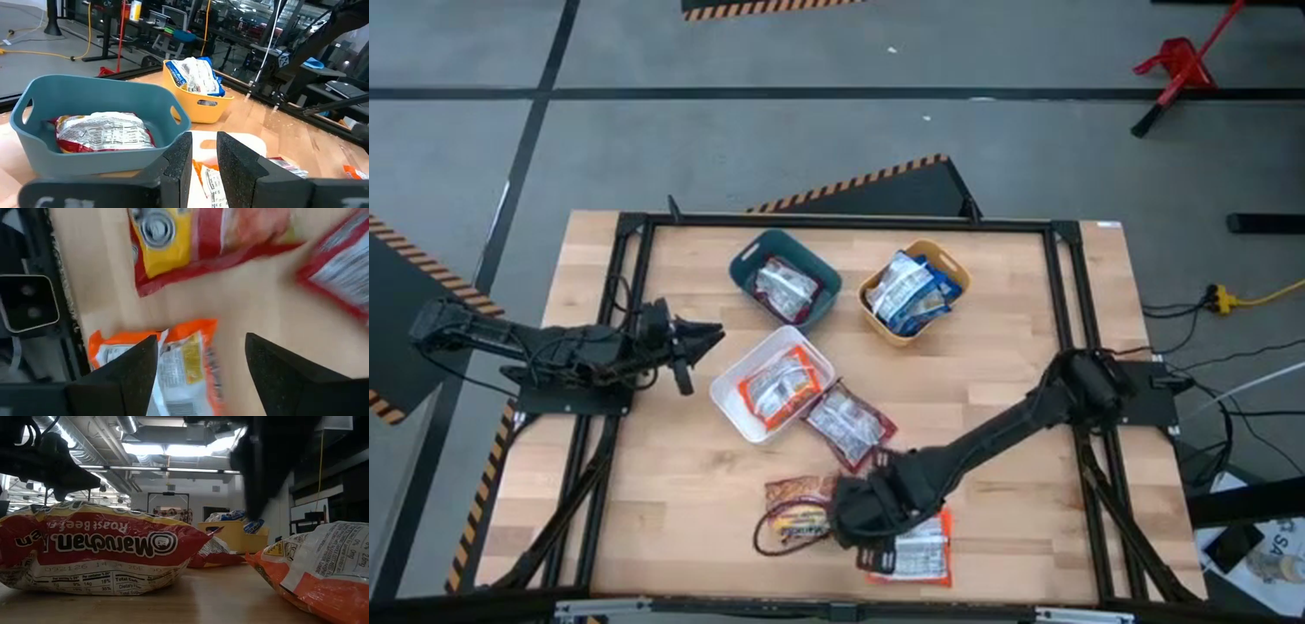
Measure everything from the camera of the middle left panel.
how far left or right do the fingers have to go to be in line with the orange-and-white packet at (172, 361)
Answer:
Left 21 mm.
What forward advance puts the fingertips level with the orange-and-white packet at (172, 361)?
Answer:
40 mm.
